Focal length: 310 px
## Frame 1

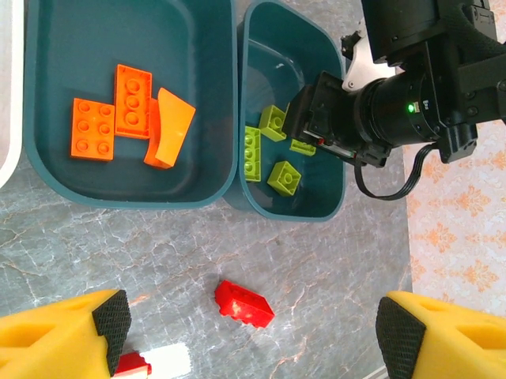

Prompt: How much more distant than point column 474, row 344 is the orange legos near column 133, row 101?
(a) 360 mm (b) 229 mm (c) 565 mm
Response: b

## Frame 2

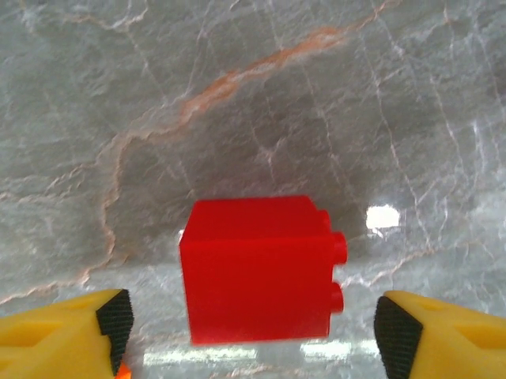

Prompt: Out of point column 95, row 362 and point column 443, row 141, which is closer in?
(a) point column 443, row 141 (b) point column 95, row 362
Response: b

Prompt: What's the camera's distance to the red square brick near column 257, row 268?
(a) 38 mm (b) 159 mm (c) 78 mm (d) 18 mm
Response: c

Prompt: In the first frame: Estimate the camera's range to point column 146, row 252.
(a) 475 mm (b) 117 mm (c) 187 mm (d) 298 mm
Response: d

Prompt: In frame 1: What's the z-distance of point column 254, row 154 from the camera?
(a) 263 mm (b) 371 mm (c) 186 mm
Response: b

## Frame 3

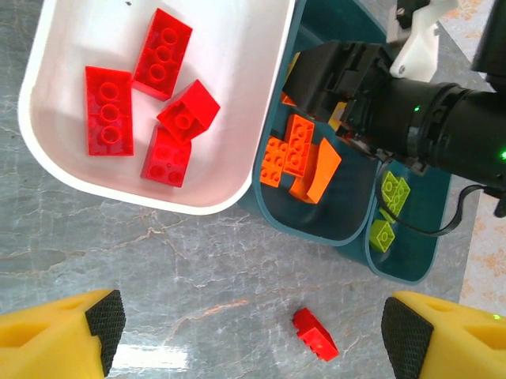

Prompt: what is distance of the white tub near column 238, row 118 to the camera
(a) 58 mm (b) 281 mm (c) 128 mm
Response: b

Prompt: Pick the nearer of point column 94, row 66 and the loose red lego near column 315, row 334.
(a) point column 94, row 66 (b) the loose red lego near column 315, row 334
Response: a

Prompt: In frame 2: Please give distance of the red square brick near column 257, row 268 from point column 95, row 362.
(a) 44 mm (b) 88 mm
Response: a

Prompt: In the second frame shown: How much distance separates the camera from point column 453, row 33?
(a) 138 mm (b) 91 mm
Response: b

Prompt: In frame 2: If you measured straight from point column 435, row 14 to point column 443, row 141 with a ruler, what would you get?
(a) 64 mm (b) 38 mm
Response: b

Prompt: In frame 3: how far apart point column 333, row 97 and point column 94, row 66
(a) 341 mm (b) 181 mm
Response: b

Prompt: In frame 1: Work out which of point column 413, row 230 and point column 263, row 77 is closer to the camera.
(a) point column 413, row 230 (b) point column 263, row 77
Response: b

